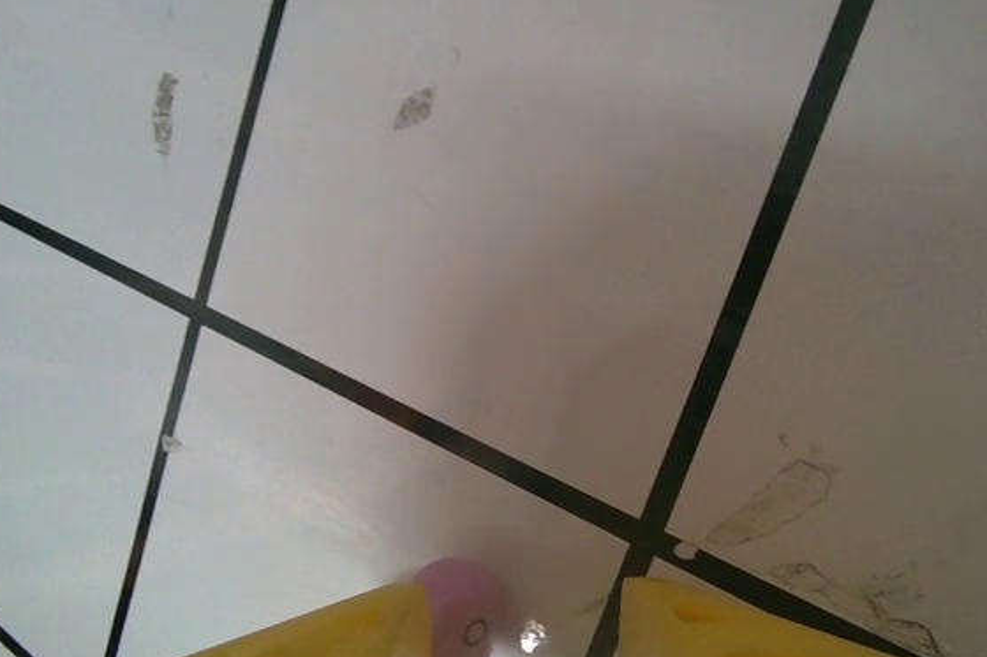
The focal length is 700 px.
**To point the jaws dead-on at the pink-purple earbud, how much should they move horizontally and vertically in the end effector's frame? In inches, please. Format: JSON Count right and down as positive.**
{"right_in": -0.4, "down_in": 0.4}

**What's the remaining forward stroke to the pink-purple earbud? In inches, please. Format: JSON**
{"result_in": 0.3}

